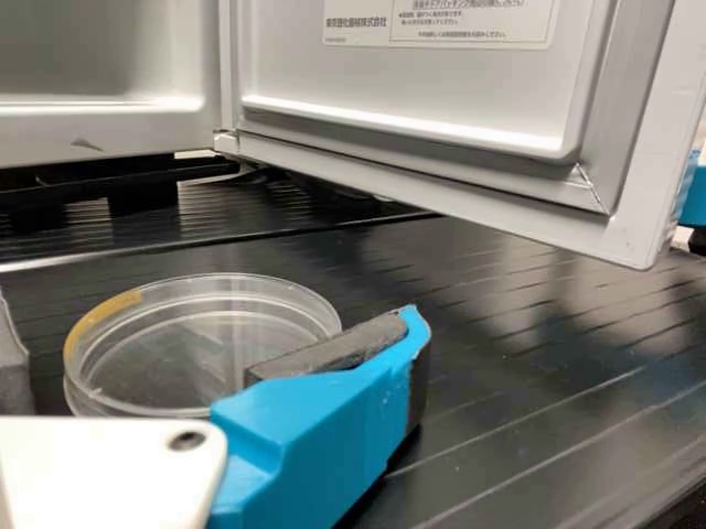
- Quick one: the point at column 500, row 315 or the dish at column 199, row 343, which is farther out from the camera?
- The point at column 500, row 315
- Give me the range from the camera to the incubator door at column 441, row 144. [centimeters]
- 26.3cm
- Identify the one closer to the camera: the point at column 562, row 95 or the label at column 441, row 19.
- The point at column 562, row 95
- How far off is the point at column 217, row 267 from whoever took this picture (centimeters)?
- 28.5cm
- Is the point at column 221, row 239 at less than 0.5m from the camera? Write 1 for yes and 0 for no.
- 1
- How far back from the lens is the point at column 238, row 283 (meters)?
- 0.222m
